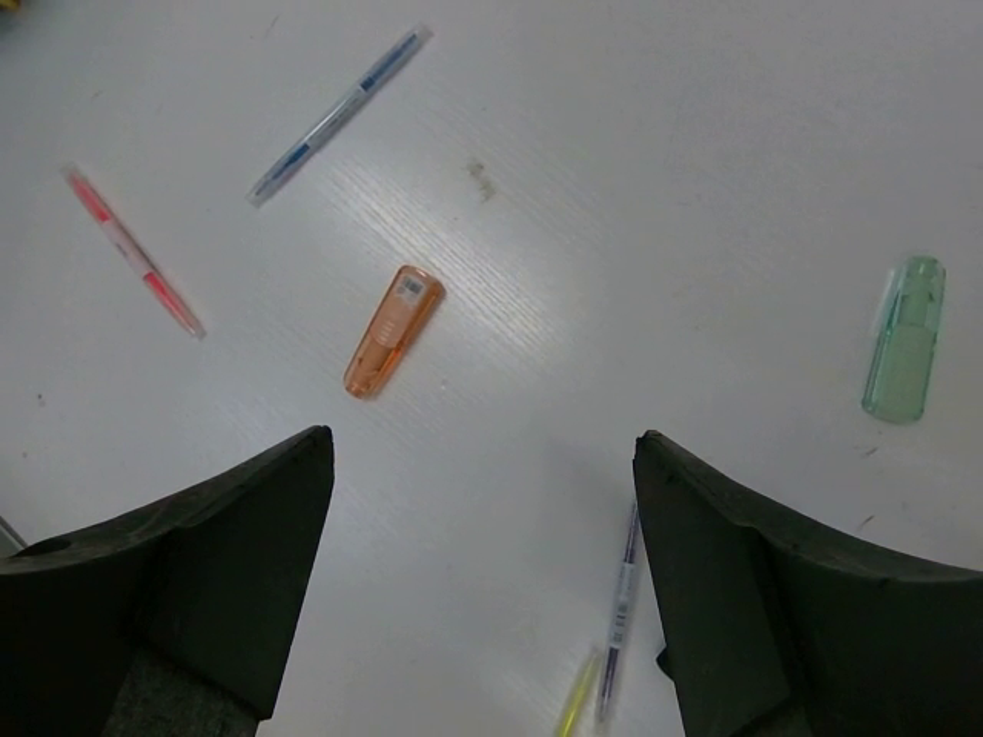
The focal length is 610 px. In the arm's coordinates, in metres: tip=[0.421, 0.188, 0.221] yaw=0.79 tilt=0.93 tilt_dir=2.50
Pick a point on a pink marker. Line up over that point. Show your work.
Pink marker: at (120, 238)
Where the gripper would land: (557, 414)
Gap right in the image ≈ -0.289 m
Gap up in the image ≈ 0.112 m
Image right, in the arm's axes = (cos(yaw), sin(yaw)) = (cos(0.79), sin(0.79)) = (0.704, 0.710)
Image up, in the arm's axes = (-sin(yaw), cos(yaw)) = (-0.710, 0.704)
Move = gap right × image right + gap up × image up = -0.289 × (0.704, 0.710) + 0.112 × (-0.710, 0.704) = (-0.283, -0.126) m
Goal = tip + move = (0.421, 0.188) + (-0.283, -0.126) = (0.138, 0.062) m
Length of the move = √((-0.283)² + (-0.126)²) = 0.310 m
Lined up to begin with (within 0.02 m)? 0.310 ≥ 0.02, so no
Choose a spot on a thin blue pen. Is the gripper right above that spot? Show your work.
Thin blue pen: at (625, 582)
Where the gripper would land: (557, 414)
Gap right in the image ≈ 0.039 m
Gap up in the image ≈ -0.094 m
Image right, in the arm's axes = (cos(yaw), sin(yaw)) = (cos(0.79), sin(0.79)) = (0.704, 0.710)
Image up, in the arm's axes = (-sin(yaw), cos(yaw)) = (-0.710, 0.704)
Move = gap right × image right + gap up × image up = 0.039 × (0.704, 0.710) + (-0.094) × (-0.710, 0.704) = (0.094, -0.038) m
Goal = tip + move = (0.421, 0.188) + (0.094, -0.038) = (0.515, 0.150) m
Length of the move = √(0.094² + (-0.038)²) = 0.101 m
Lined up (within 0.02 m)? 0.101 ≥ 0.02, so no
